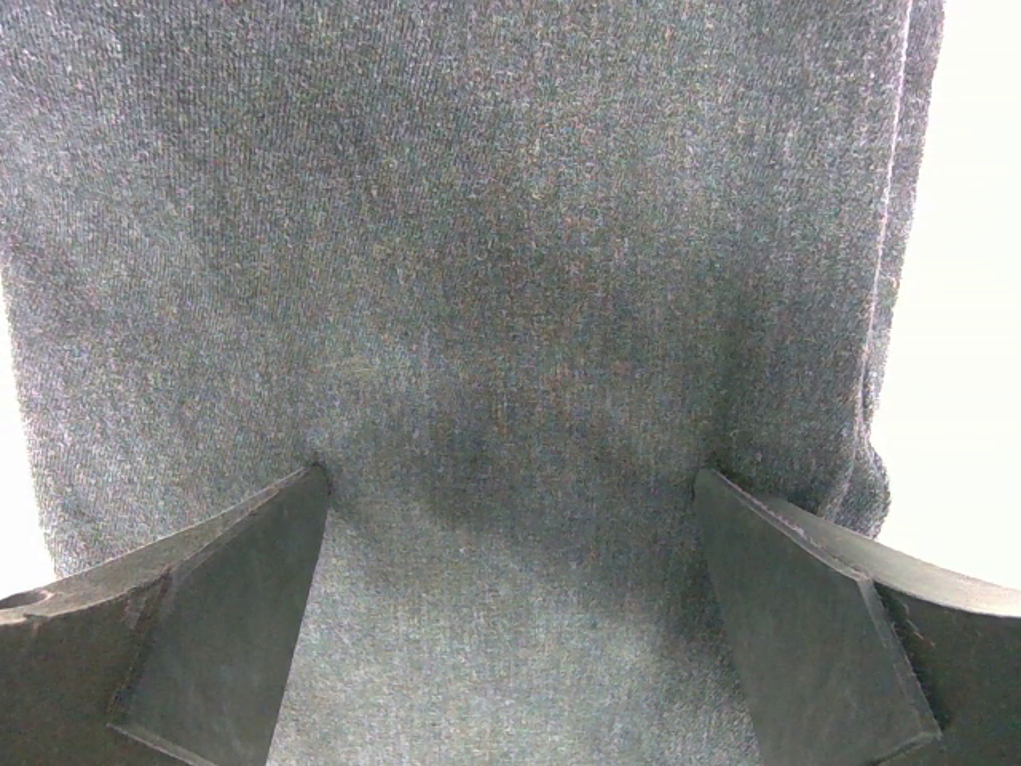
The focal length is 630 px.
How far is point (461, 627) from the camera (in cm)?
16.4
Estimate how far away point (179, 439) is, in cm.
14.5
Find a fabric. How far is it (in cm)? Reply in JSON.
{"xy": [522, 262], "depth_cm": 12.4}
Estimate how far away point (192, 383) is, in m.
0.140
